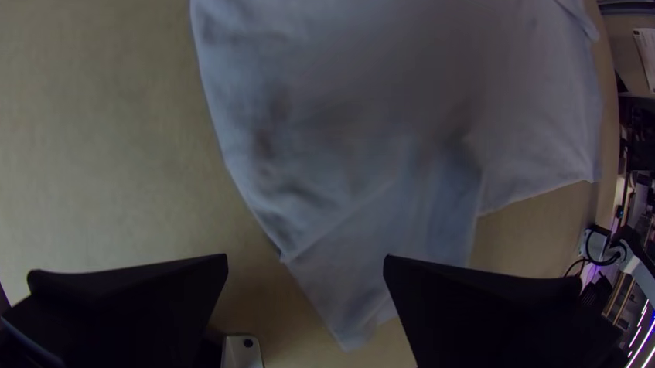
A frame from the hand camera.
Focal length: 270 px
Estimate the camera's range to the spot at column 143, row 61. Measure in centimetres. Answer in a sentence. It's roughly 12.5 cm from the lens.
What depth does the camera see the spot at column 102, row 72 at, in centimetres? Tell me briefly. Roughly 11.6 cm from the viewpoint.
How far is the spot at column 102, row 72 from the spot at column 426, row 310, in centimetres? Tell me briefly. Looks like 21.6 cm.
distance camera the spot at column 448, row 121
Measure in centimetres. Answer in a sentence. It's about 18.7 cm away.
